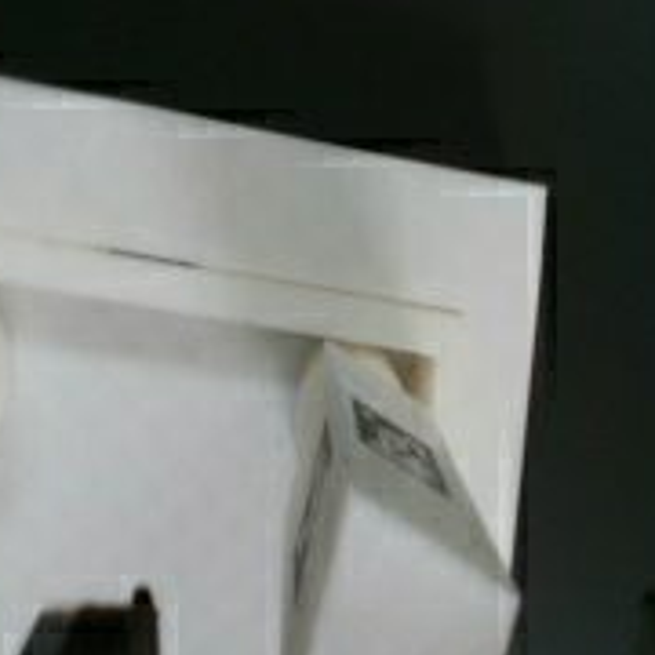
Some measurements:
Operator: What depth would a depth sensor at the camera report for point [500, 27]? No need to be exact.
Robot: The depth is 167 mm.
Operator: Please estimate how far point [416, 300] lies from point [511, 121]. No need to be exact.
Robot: About 50 mm apart.
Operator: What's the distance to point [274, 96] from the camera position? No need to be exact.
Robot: Maybe 166 mm.
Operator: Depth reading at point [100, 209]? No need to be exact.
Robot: Its depth is about 139 mm.
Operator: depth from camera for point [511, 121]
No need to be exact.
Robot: It's about 170 mm away.
